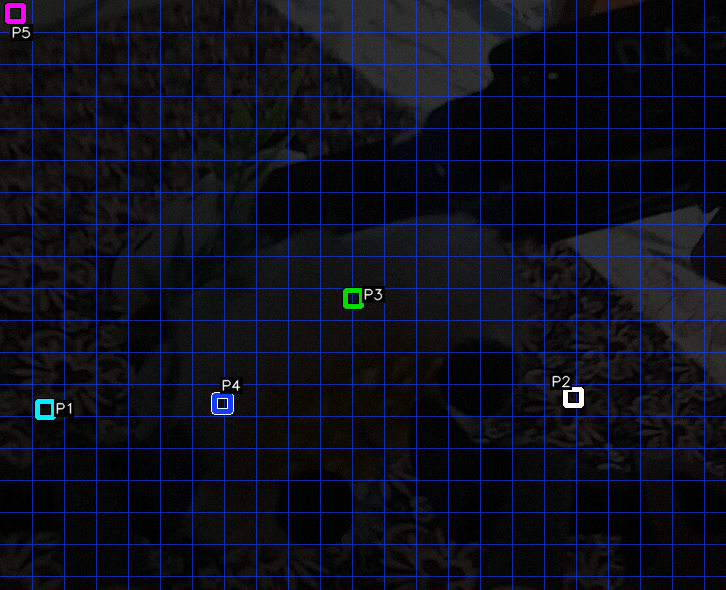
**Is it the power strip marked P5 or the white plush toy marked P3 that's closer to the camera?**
The white plush toy, it seems.

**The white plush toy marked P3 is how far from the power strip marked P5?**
roughly 32.7 cm

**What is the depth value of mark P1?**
It's about 21.5 cm away.

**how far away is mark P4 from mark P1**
Around 12.7 cm, point to point.

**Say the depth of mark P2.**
Roughly 27.5 cm from the viewpoint.

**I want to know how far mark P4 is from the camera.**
12.3 cm.

